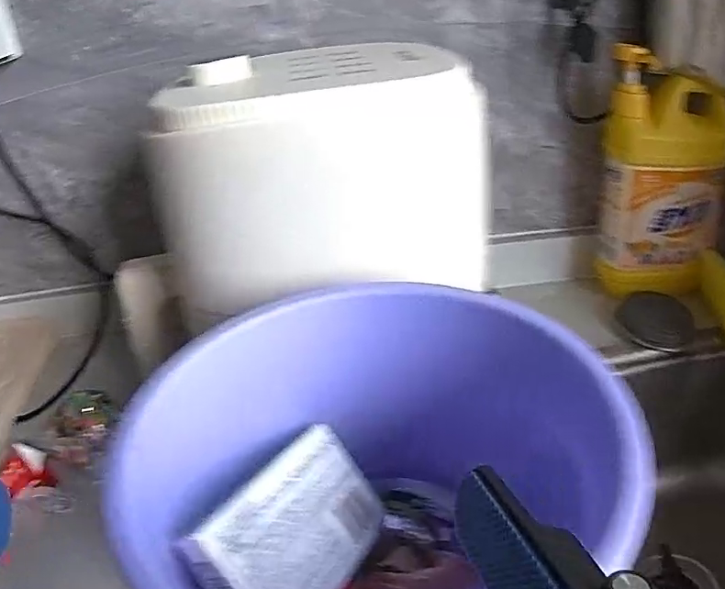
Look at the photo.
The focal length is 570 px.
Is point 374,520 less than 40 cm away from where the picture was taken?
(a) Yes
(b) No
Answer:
(a) Yes
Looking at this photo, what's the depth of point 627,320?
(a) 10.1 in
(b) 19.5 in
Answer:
(b) 19.5 in
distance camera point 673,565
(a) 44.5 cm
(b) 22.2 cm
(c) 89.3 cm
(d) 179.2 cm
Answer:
(a) 44.5 cm
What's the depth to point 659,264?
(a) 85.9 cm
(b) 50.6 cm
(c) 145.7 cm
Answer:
(b) 50.6 cm
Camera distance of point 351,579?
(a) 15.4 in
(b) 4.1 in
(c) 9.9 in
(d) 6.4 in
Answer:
(c) 9.9 in
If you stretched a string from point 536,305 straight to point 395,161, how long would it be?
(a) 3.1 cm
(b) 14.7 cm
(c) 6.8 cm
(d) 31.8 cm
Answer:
(d) 31.8 cm
